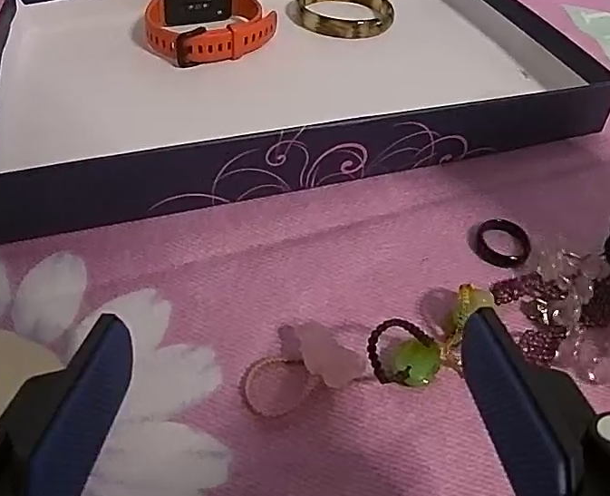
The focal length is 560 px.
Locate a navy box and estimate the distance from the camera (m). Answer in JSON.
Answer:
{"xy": [292, 151], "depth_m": 0.200}

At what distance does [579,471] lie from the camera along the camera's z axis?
0.07 m

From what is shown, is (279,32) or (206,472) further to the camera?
(279,32)

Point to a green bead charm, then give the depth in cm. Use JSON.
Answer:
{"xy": [414, 366], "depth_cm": 16.0}

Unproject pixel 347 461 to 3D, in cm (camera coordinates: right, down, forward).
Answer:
(1.2, 5.9, 14.6)

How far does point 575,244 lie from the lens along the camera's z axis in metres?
0.21

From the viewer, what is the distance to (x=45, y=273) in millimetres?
180

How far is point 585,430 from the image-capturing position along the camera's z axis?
0.08 meters

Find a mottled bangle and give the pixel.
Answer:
[346, 31]

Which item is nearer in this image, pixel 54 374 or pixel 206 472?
pixel 54 374

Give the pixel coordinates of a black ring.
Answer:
[482, 247]

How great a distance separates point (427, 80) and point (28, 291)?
0.718 ft

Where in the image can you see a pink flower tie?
(319, 355)

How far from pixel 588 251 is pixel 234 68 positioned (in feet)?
0.63

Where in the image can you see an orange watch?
[210, 24]

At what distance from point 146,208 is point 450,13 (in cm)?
26.0

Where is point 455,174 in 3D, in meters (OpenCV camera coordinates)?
(0.064, -0.030, 0.231)

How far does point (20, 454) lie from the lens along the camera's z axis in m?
0.07

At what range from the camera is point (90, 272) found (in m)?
0.18

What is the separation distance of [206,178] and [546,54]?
21.5 cm

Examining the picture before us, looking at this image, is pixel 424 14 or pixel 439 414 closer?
pixel 439 414

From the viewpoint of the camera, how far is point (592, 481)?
7.1 centimetres

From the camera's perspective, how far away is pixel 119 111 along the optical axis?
0.798 feet
